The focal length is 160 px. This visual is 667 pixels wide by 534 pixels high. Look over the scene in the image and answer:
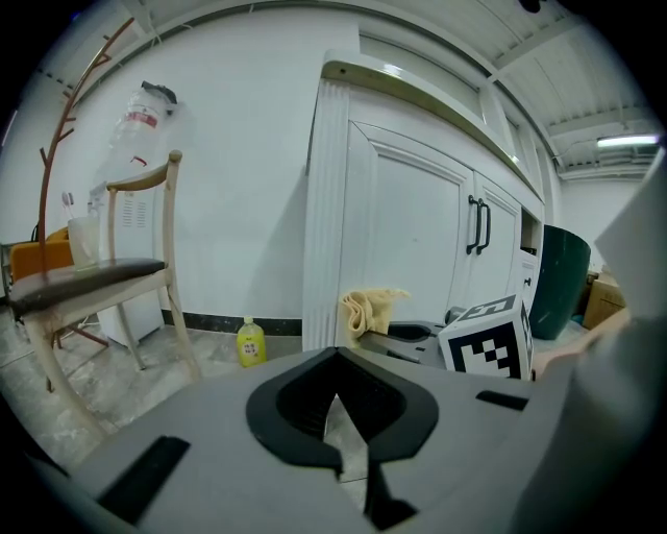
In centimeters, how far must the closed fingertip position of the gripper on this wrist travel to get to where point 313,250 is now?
13.3

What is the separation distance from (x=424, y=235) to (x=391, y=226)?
0.225 feet

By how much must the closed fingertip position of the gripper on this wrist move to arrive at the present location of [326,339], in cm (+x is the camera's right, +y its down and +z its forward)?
(-1.7, 6.3, 13.4)

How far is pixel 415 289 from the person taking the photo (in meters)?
0.260

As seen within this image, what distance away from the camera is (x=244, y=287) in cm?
67.0

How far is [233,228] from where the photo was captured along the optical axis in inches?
24.53

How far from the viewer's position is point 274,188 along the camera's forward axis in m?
0.622

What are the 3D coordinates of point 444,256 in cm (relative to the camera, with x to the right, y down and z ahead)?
(21.0, -2.3, 26.0)

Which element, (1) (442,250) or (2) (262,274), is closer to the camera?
(1) (442,250)

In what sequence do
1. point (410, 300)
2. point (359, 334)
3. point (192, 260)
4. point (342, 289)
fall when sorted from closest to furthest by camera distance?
point (359, 334)
point (342, 289)
point (410, 300)
point (192, 260)

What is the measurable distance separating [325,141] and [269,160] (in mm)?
575

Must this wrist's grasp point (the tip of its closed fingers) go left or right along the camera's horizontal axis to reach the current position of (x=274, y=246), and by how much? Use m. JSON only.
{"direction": "left", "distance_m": 0.261}

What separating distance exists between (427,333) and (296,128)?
0.891 meters

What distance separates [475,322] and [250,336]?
1.953 feet

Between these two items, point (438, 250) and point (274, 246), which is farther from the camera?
point (274, 246)

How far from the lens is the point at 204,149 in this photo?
530 mm

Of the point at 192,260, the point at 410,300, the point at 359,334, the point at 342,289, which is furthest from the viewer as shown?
the point at 192,260

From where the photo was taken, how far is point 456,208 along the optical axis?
0.249 m

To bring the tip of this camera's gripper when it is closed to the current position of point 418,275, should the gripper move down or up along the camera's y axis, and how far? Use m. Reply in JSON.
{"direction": "up", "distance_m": 0.040}

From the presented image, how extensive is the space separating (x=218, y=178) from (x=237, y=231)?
0.270m

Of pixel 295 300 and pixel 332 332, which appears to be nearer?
pixel 332 332

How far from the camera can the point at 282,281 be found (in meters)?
0.692

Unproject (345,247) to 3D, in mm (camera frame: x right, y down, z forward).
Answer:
(18, -29, 221)

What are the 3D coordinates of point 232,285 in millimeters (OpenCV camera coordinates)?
(-463, 80, 661)

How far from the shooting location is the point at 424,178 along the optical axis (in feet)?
0.748

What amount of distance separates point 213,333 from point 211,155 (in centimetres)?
88.5

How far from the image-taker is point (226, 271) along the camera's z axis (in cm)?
64.7
